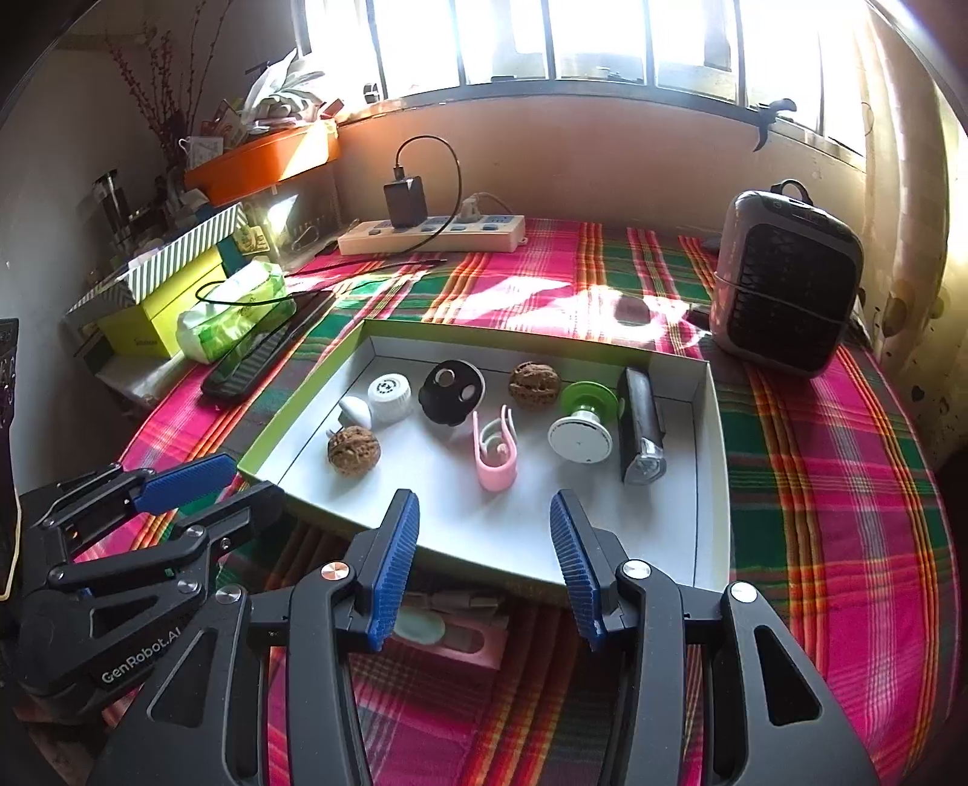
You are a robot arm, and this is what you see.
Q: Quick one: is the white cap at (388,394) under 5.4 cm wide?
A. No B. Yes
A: B. Yes
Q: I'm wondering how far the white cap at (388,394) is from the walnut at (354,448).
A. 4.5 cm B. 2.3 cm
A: A. 4.5 cm
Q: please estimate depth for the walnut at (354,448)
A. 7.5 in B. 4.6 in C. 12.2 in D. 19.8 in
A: A. 7.5 in
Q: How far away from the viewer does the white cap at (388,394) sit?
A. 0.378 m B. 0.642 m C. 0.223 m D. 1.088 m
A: C. 0.223 m
